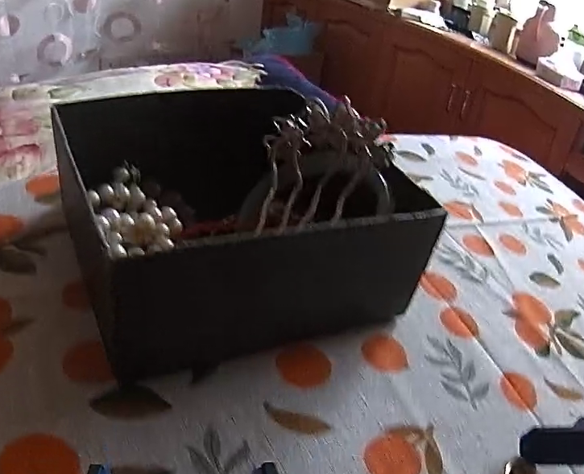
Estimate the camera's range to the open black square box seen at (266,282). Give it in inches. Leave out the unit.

6.2

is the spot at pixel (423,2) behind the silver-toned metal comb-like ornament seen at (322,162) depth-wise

Yes.

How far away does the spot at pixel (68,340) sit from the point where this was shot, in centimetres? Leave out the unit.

16.8

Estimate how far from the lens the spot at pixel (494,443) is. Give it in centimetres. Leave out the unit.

17.1

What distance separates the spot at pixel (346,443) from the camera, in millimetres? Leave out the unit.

157

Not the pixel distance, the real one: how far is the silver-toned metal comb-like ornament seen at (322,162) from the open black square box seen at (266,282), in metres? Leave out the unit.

0.082

